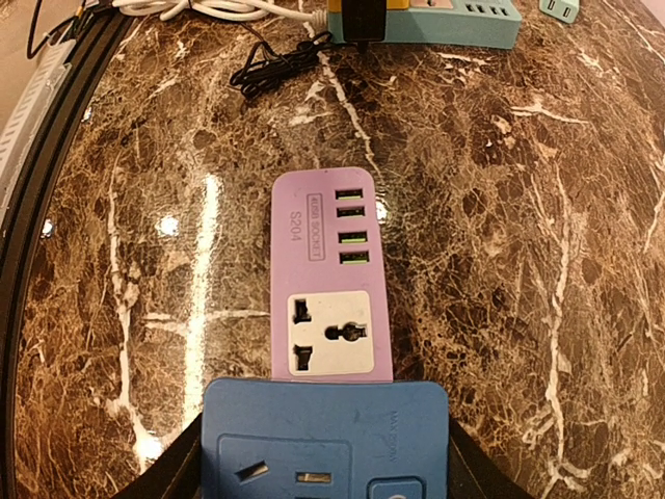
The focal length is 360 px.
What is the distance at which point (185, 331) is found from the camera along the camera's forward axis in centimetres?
17.5

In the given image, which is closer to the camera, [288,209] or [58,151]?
[288,209]

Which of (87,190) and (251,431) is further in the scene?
(87,190)

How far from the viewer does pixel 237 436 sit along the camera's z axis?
74mm

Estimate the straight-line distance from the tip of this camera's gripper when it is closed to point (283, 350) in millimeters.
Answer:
51

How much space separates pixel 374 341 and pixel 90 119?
0.923 feet

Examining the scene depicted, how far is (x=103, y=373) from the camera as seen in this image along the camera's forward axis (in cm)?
16.9

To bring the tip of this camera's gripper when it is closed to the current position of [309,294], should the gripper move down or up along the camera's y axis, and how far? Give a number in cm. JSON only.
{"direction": "up", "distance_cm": 3.4}

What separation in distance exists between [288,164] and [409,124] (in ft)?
0.268

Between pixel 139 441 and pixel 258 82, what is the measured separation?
23.8 centimetres

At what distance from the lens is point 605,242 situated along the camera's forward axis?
0.175 m

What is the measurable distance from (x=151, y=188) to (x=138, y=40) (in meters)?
0.197

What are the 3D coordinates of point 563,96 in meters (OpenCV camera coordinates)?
(0.190, -0.122, 0.219)

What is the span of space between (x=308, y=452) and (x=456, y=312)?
122 millimetres

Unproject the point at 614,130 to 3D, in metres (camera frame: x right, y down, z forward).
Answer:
(0.231, -0.095, 0.206)

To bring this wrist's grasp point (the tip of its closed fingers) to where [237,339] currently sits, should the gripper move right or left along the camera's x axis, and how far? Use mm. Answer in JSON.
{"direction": "left", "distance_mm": 43}

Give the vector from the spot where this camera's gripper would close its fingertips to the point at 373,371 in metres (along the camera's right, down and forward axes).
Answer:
(0.020, -0.004, 0.041)

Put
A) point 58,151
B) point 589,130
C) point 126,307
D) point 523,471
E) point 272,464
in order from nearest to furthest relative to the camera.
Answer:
point 272,464, point 523,471, point 126,307, point 589,130, point 58,151

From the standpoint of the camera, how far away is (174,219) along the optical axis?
7.87 inches

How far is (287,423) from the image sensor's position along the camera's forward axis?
7.5 centimetres

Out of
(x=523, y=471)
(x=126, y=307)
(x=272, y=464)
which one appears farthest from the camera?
(x=126, y=307)

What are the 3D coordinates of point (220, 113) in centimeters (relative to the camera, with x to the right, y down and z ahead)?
(-7.1, -9.4, 22.8)

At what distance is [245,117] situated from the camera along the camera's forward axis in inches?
8.83

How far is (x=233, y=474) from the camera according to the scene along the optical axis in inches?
2.77

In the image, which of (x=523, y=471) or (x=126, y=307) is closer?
(x=523, y=471)

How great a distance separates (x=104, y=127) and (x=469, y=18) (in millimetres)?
296

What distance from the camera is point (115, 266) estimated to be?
0.629ft
